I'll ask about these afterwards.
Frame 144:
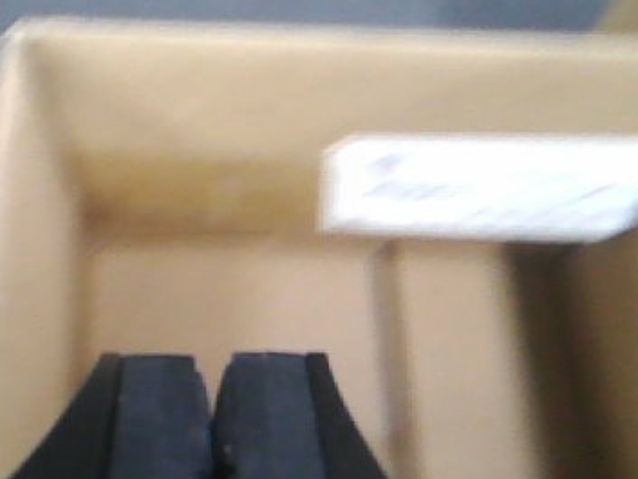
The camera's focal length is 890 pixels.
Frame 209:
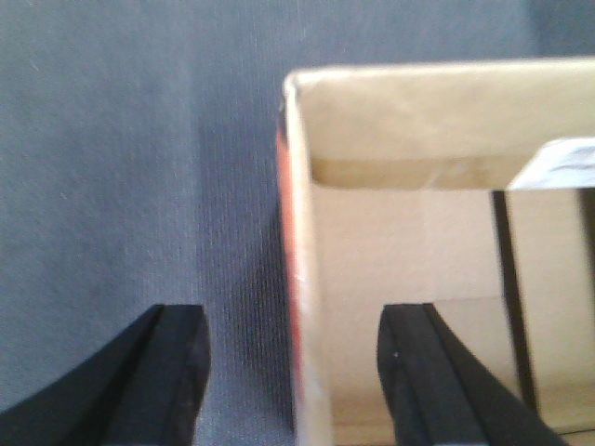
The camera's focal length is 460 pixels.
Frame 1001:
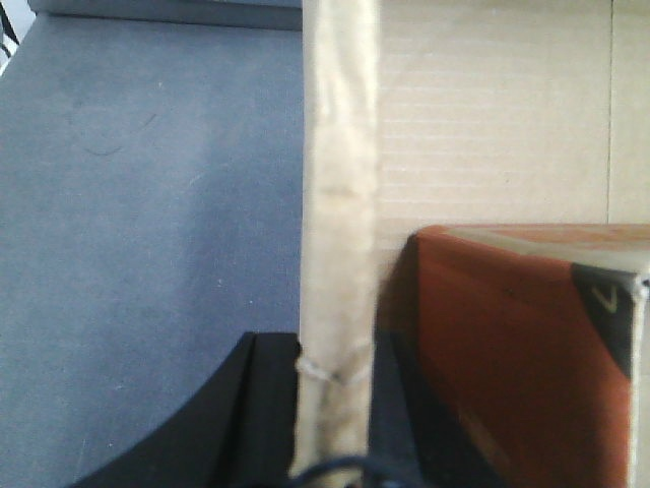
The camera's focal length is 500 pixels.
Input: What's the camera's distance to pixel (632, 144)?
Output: Around 0.278 m
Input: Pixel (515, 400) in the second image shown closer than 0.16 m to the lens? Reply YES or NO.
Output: YES
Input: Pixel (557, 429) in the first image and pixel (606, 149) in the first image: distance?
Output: Around 0.119 m
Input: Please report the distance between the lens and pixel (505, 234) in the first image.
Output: Around 0.343 m
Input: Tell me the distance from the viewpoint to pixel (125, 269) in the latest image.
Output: Around 0.543 m
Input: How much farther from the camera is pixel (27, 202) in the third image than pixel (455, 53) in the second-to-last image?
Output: 0.303 m
